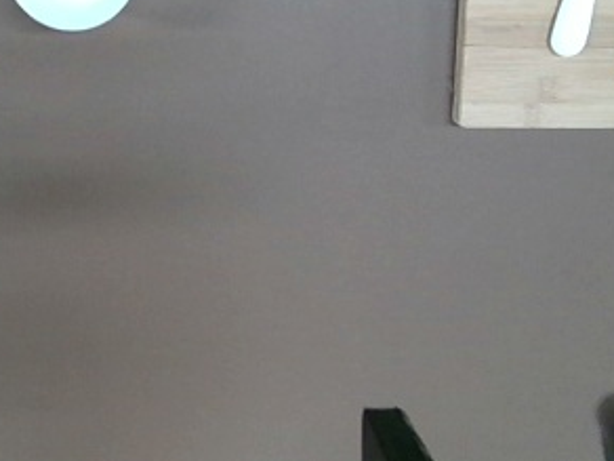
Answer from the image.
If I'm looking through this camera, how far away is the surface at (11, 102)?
53.1 cm

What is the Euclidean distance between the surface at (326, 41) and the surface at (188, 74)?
9.6 cm

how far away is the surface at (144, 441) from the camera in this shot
62.7 cm

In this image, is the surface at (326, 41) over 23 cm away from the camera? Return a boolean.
True

